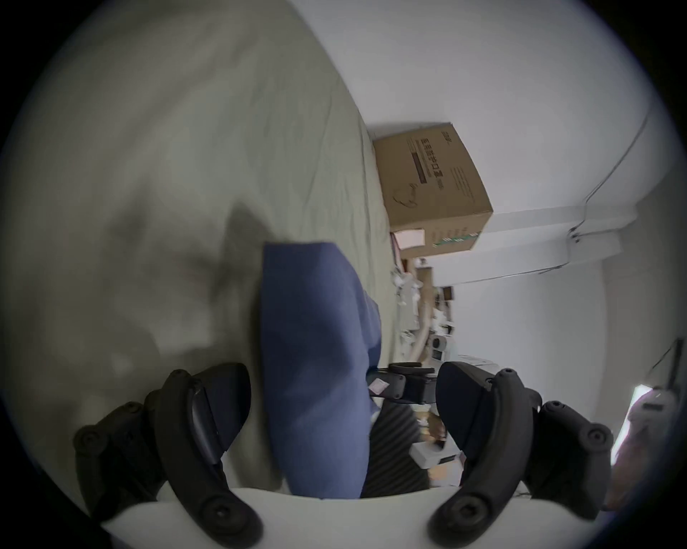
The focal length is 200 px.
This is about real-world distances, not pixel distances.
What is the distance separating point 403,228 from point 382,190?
220 mm

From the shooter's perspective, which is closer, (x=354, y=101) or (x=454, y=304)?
(x=354, y=101)

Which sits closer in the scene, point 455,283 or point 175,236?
point 175,236

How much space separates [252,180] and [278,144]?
0.06 meters

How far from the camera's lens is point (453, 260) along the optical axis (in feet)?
9.69

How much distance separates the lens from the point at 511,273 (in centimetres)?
258.6

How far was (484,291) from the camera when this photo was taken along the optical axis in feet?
9.14

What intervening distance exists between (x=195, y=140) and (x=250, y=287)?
0.09 meters

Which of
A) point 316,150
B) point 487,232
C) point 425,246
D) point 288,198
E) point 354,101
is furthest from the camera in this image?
point 487,232

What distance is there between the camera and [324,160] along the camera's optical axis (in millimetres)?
246

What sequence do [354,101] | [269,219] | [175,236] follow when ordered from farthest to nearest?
[354,101] → [269,219] → [175,236]

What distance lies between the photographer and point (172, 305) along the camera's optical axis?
0.209 feet

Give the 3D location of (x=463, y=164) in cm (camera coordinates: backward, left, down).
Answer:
(-78.6, -58.2, -54.2)

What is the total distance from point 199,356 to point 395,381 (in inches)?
9.09

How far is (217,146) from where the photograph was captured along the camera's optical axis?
0.297 feet

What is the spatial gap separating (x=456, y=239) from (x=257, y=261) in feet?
3.66

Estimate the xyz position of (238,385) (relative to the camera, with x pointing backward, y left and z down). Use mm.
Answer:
(-79, 50, 52)

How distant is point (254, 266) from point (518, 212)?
283.8cm

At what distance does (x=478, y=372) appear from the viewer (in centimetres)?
7.3

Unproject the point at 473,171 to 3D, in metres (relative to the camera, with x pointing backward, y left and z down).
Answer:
(-0.764, -0.620, -0.502)

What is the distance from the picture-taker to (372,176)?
64.6cm

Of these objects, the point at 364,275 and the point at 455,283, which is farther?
the point at 455,283

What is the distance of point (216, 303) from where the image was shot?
8.6cm
